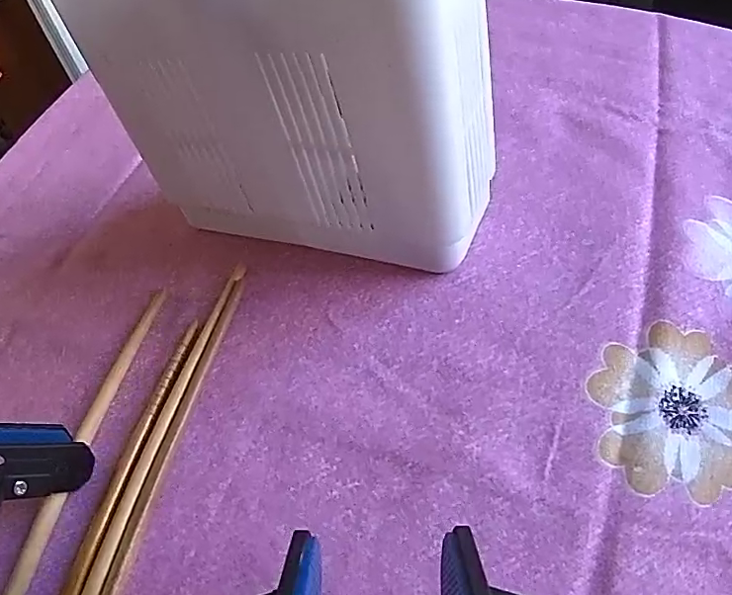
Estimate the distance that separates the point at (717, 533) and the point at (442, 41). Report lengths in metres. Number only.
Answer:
0.159
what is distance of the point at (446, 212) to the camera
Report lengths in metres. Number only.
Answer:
0.200
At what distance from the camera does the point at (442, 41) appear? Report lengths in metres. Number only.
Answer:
0.152
